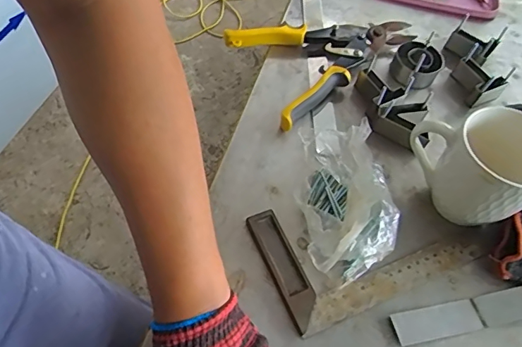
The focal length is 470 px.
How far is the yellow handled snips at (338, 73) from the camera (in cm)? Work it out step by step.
Edges: (223, 38), (413, 38)
True size ≈ 23.9 cm
Size in the image = 413 − 223 = 190 px
Depth = focal length × true size ÷ size in the image = 470 × 23.9 ÷ 190 = 59.1 cm
